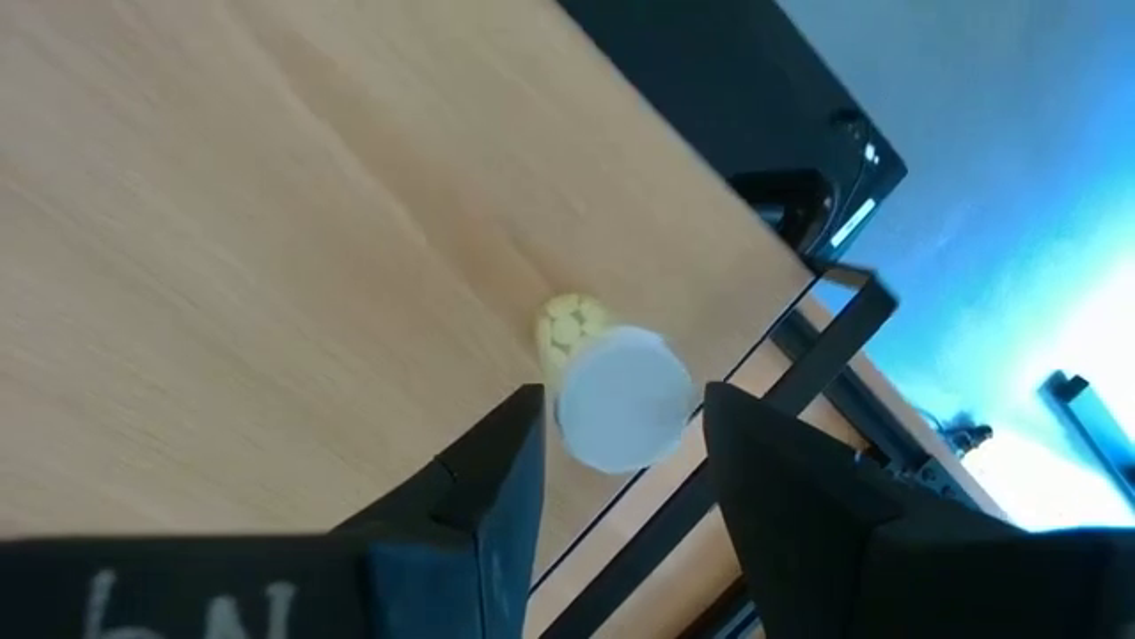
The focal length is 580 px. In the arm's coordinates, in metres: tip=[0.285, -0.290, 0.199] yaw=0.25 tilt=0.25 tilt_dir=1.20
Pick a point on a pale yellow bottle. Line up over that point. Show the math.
Pale yellow bottle: at (603, 384)
Going straight down, the gripper lands at: (619, 416)
Gap right in the picture ≈ -0.004 m
Gap up in the picture ≈ 0.008 m
Picture right, in the arm's axes = (cos(yaw), sin(yaw)) = (cos(0.25), sin(0.25)) = (0.969, 0.247)
Picture up, in the arm's axes = (-sin(yaw), cos(yaw)) = (-0.247, 0.969)
Move = gap right × picture right + gap up × picture up = -0.004 × (0.969, 0.247) + 0.008 × (-0.247, 0.969) = (-0.006, 0.007) m
Target = tip + move = (0.285, -0.290) + (-0.006, 0.007) = (0.279, -0.283) m
Distance to move = √((-0.006)² + 0.007²) = 0.009 m
Already lined up (within 0.02 m)? 0.009 < 0.02, so yes
